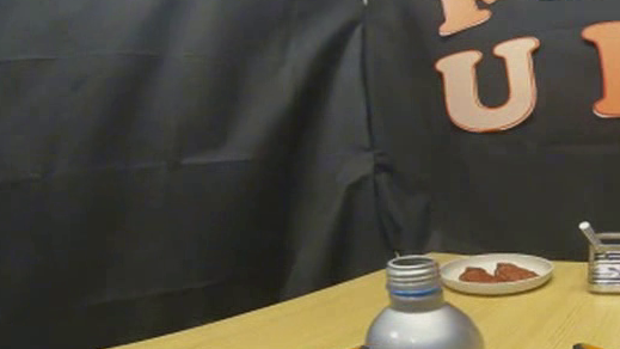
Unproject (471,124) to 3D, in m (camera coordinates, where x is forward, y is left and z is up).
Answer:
(1.005, -0.433, 0.165)

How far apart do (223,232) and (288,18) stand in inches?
31.71

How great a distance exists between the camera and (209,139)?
1.129 meters

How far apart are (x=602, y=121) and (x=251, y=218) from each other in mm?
991

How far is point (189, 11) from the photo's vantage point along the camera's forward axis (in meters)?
1.113

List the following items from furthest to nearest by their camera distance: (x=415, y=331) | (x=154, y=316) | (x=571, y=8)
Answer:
1. (x=154, y=316)
2. (x=571, y=8)
3. (x=415, y=331)

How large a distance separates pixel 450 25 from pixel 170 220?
1.024 meters

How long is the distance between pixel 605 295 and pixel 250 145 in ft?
3.327

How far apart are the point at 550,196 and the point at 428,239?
446 millimetres

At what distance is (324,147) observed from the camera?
1.266m

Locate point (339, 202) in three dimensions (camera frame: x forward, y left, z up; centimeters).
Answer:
(121.8, -9.2, -9.9)

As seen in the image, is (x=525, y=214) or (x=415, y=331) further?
(x=525, y=214)

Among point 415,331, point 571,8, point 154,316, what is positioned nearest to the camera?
point 415,331

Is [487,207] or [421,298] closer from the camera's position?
[421,298]

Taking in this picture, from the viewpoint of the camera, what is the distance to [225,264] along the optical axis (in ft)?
3.675

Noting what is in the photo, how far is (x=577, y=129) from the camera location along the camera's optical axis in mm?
746

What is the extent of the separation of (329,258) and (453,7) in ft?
3.159

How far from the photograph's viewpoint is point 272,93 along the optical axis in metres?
1.220

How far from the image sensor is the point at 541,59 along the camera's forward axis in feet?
2.668

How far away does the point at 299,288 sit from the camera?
1.196m

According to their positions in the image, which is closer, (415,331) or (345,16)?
(415,331)

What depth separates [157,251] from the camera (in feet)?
3.398

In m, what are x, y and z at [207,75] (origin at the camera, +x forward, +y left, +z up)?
(1.135, 0.331, 0.336)
